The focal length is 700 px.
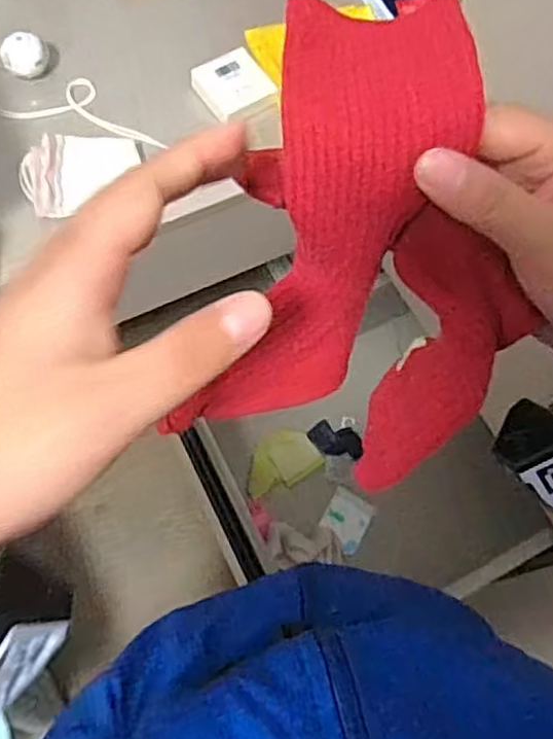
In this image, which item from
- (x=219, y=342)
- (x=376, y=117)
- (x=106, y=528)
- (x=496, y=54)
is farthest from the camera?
(x=106, y=528)

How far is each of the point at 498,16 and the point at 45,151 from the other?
422mm

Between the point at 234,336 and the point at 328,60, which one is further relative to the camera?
the point at 328,60

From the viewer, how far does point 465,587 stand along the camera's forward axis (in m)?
0.87

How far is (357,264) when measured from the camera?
254 mm

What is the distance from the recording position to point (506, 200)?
226 mm

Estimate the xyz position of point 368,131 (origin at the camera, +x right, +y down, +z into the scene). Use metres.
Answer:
(0.030, -0.077, 0.223)

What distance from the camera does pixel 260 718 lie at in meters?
0.23

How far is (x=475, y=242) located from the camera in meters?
0.24

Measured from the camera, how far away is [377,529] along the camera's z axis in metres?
1.03

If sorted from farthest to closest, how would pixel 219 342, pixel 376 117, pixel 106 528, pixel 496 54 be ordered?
pixel 106 528
pixel 496 54
pixel 376 117
pixel 219 342

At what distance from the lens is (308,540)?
102.0 centimetres

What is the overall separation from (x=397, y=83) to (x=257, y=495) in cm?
86.8

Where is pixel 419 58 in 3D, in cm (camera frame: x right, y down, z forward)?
(4.8, -10.4, 22.8)

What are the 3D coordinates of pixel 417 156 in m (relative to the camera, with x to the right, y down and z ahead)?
(0.046, -0.069, 0.223)

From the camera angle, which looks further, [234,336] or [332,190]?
[332,190]

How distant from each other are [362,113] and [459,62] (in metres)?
0.04

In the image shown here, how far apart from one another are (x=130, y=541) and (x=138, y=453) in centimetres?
15.7

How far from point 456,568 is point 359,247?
0.81 metres

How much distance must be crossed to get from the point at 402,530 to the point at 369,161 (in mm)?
851

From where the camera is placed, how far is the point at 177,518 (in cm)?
129.2

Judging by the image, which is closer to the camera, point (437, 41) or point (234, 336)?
point (234, 336)

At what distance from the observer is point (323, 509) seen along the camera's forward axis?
1.05 meters
